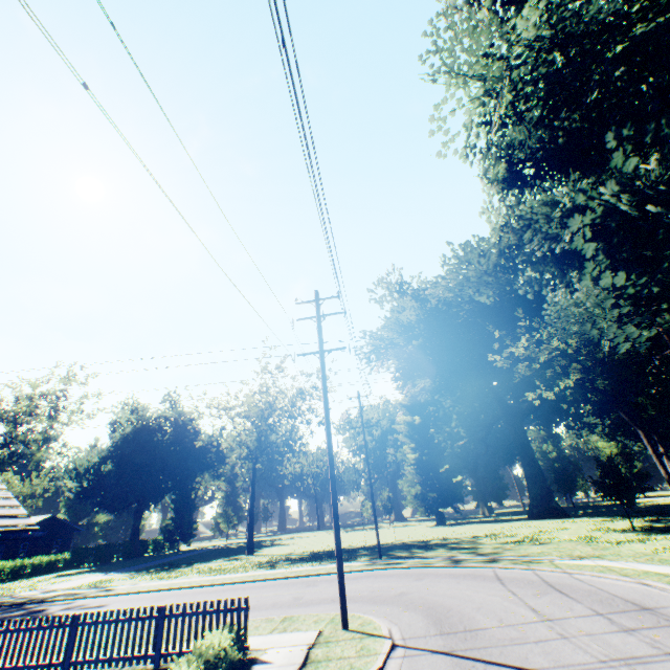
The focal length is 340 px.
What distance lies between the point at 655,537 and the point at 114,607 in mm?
29423

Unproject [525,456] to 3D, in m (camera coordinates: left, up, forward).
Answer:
(-24.97, -16.03, 44.03)

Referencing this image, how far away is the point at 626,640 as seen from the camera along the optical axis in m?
7.36

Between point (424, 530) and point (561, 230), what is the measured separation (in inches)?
1611

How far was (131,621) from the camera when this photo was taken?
9203 mm

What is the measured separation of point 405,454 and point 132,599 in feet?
148

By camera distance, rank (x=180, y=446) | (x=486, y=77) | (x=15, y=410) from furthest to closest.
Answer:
(x=180, y=446)
(x=15, y=410)
(x=486, y=77)

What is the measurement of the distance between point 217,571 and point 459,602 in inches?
847

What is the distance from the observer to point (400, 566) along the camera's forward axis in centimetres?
1883

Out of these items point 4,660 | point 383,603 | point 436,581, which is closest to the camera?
point 4,660

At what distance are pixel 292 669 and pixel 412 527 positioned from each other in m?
51.7

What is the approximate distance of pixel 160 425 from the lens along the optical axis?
180 ft

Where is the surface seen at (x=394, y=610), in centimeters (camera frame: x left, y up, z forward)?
(-197, -919, 1116)

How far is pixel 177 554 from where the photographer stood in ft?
161

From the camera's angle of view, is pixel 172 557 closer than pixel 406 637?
No

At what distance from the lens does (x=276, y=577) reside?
1969 cm

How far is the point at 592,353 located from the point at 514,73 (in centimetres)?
2059

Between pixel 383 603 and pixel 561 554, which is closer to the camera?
pixel 383 603

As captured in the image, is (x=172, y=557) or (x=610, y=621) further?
(x=172, y=557)

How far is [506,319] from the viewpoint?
39312 millimetres

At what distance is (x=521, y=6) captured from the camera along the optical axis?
17438 millimetres

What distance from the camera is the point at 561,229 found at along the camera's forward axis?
16.4 metres

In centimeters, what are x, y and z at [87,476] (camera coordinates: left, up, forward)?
(3645, -2088, 4931)
